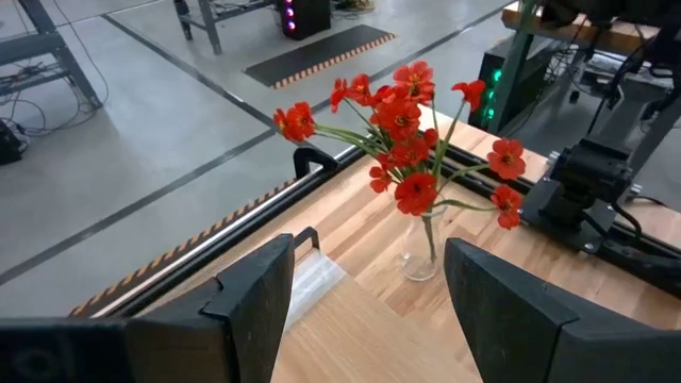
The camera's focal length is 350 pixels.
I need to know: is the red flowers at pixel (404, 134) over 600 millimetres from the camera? No.
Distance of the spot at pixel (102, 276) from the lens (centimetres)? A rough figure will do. 152
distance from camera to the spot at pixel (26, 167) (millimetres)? 2096
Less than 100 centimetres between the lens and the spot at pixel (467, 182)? Yes.
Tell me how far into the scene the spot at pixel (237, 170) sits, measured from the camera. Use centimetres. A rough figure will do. 202
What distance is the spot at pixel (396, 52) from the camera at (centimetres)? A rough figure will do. 315
